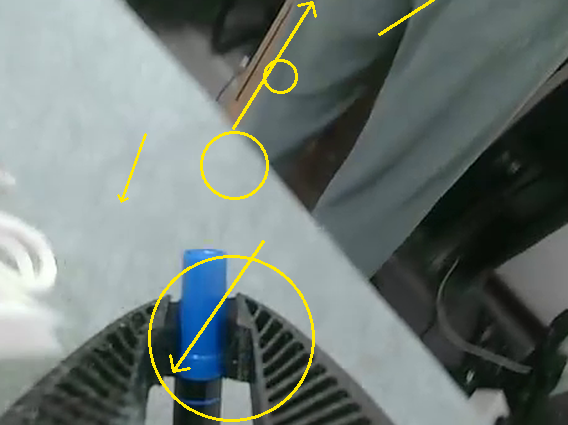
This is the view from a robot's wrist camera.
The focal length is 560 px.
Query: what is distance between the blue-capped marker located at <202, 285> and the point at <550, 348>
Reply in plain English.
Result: Just about 1513 mm.
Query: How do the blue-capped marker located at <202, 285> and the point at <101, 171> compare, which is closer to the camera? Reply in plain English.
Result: Going with the blue-capped marker located at <202, 285>.
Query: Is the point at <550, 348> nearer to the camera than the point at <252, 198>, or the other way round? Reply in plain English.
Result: The point at <252, 198> is closer.
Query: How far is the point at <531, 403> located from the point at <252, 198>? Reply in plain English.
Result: Just about 1095 mm.
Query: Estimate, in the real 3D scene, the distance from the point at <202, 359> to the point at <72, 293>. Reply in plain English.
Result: Best guess: 321 mm.
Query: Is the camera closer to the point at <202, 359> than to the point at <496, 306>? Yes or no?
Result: yes
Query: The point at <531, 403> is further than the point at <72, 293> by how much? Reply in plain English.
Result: About 942 mm.
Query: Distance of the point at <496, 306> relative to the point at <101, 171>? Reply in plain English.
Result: About 1469 mm apart.
